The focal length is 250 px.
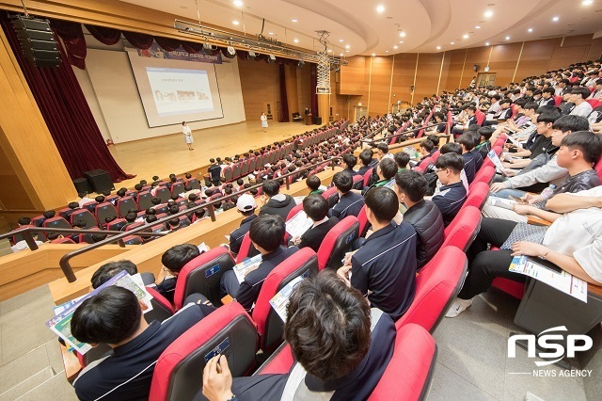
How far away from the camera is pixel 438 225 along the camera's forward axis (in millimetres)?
1854

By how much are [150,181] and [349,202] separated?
762 cm

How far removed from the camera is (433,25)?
33.0ft

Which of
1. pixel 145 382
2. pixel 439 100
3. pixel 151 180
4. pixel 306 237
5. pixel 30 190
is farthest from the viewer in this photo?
pixel 439 100

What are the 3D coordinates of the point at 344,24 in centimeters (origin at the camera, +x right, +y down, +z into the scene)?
(166, -670, 936)

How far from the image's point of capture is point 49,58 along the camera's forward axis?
5004mm

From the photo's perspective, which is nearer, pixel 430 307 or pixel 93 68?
pixel 430 307

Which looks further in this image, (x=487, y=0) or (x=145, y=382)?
(x=487, y=0)

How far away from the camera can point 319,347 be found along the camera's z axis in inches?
26.0

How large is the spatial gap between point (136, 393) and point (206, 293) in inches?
31.0

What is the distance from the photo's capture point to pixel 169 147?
452 inches

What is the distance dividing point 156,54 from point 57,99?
17.2 ft

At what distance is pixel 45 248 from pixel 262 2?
712 cm

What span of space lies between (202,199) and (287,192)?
2868mm

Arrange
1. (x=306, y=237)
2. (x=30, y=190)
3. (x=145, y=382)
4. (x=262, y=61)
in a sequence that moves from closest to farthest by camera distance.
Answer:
(x=145, y=382), (x=306, y=237), (x=30, y=190), (x=262, y=61)

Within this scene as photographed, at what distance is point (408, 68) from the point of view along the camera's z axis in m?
17.8

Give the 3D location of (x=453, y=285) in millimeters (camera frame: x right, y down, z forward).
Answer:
(654, 364, 1054)

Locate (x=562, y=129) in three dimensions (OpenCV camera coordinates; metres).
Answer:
(2.58, -0.70, 2.43)

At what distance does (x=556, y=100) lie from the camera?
20.1ft

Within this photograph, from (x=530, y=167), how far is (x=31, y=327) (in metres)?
5.73

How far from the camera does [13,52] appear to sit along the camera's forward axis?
19.1 ft

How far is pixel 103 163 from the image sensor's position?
821cm

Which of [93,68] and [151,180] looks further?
[93,68]
